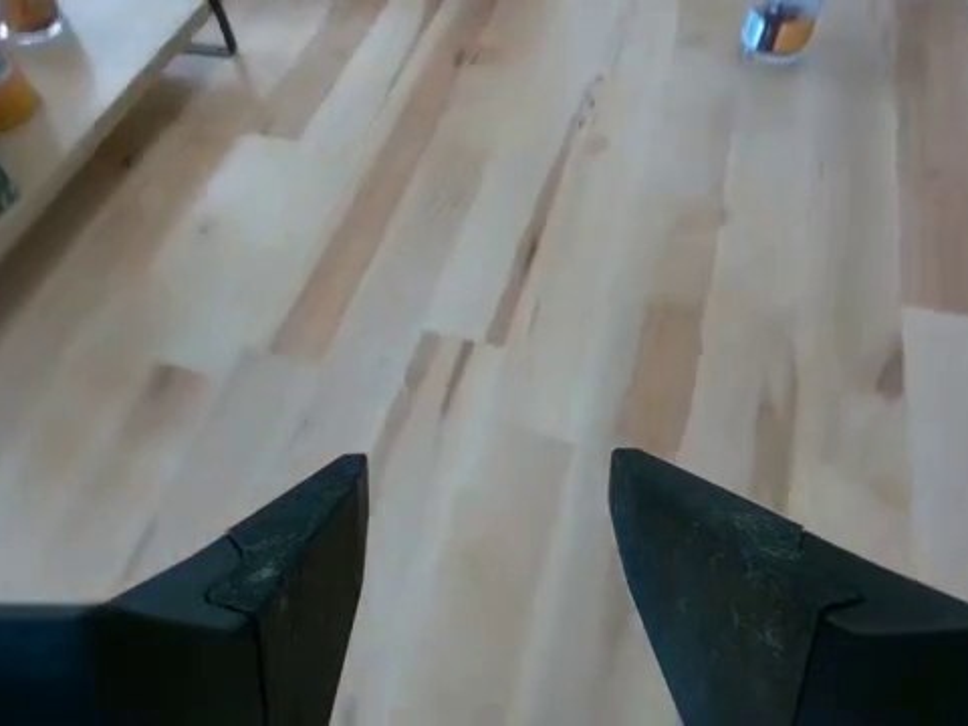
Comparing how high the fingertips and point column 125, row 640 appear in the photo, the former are higher.
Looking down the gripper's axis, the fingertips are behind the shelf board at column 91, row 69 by 14.7 inches.
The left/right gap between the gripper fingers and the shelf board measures 9.1 inches to the left.
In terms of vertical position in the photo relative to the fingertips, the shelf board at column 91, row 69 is further up.
